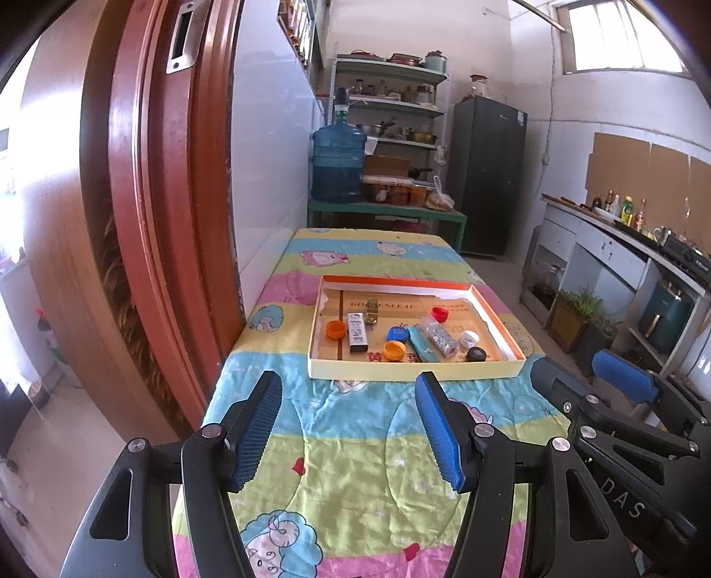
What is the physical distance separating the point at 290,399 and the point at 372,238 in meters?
0.626

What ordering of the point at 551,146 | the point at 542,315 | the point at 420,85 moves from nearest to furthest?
the point at 542,315, the point at 551,146, the point at 420,85

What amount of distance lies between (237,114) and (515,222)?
8.777ft

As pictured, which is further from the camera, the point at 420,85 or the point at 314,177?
the point at 420,85

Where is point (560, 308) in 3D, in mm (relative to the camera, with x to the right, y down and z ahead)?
(1184, 20, 1217)

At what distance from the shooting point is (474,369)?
325 mm

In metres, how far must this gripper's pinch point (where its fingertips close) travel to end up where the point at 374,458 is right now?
0.160

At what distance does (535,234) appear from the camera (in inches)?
63.56

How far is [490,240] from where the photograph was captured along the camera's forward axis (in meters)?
2.277

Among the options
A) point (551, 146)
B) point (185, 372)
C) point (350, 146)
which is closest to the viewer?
point (185, 372)

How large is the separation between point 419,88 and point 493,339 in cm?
262.2

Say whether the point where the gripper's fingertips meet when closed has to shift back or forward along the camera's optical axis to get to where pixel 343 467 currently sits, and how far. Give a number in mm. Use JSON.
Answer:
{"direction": "forward", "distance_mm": 98}

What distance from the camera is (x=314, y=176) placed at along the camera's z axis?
1233mm

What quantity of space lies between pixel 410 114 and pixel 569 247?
1.830 meters

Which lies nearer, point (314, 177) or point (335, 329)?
point (335, 329)

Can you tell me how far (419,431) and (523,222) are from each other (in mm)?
2591

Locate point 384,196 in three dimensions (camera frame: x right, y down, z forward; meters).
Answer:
(0.169, -0.542, 1.298)

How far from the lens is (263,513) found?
0.582ft

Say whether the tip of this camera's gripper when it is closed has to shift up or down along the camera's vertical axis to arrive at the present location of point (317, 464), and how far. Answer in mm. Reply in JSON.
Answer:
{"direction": "down", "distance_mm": 117}

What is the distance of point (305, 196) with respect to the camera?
1106 millimetres

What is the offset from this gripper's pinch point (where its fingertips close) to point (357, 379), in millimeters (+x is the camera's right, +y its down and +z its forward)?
(9, 56, 197)

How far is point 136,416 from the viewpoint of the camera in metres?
0.471

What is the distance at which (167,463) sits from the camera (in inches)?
2.39

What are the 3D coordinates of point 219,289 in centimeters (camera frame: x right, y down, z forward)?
(-17.1, -2.0, 33.0)

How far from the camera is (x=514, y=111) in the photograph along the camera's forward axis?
1.581 m

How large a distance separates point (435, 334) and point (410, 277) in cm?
22.8
